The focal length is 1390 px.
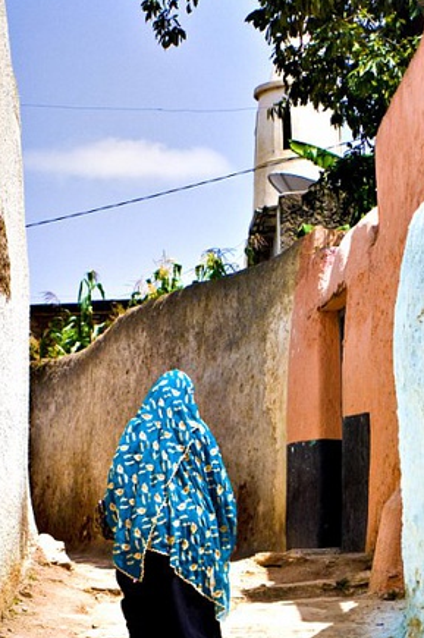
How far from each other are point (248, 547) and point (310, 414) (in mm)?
1751

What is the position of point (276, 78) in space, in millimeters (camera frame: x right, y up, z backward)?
(1035, 3865, -22804)

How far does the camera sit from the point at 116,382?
1491 centimetres

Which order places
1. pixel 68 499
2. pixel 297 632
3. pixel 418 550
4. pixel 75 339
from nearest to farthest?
pixel 418 550
pixel 297 632
pixel 68 499
pixel 75 339

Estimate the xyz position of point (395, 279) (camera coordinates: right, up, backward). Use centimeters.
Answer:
(105, 22, -807)

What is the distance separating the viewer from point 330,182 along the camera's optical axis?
13.8 m

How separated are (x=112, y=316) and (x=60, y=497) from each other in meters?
3.79

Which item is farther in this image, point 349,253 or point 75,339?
point 75,339

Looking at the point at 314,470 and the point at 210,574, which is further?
the point at 314,470

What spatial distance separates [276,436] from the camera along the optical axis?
11.4m

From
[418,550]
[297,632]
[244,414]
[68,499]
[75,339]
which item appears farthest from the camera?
[75,339]

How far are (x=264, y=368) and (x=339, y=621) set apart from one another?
5.00m

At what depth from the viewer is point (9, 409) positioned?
316 inches

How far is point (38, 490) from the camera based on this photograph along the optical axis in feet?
54.6

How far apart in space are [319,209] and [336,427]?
644cm

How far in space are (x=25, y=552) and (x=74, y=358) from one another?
7.79 m

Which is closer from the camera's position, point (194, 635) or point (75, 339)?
point (194, 635)

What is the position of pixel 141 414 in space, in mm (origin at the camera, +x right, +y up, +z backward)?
(-311, -421, -6120)

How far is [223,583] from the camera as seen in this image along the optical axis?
5915 millimetres

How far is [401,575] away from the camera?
7.26 meters

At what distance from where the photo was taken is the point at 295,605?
303 inches

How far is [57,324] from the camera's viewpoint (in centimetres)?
1927

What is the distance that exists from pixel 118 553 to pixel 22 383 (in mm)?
3382
